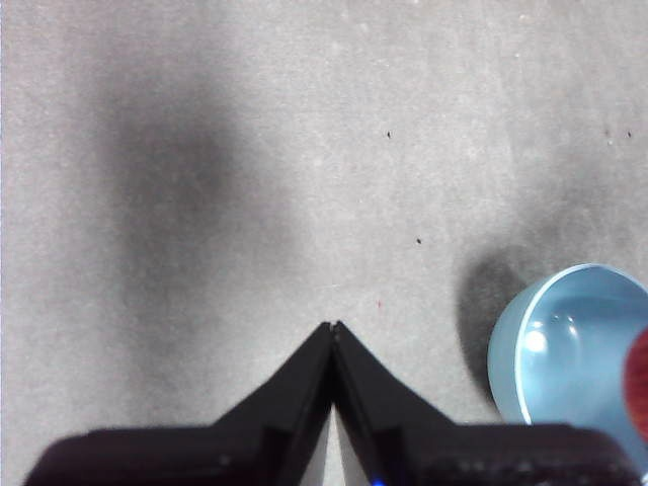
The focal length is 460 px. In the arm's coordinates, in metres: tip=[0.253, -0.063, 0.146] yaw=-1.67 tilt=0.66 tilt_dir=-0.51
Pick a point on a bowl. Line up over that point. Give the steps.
Bowl: at (567, 345)
Where the gripper would land: (259, 356)
Gap right in the image ≈ 0.207 m
Gap up in the image ≈ 0.006 m
Image right, in the arm's axes = (cos(yaw), sin(yaw)) = (cos(-1.67), sin(-1.67)) = (-0.099, -0.995)
Image up, in the arm's axes = (-sin(yaw), cos(yaw)) = (0.995, -0.099)
Move = gap right × image right + gap up × image up = 0.207 × (-0.099, -0.995) + 0.006 × (0.995, -0.099) = (-0.015, -0.207) m
Target = tip + move = (0.253, -0.063) + (-0.015, -0.207) = (0.238, -0.270) m
Length of the move = √((-0.015)² + (-0.207)²) = 0.208 m
Lined up to begin with (within 0.02 m)? 0.208 ≥ 0.02, so no
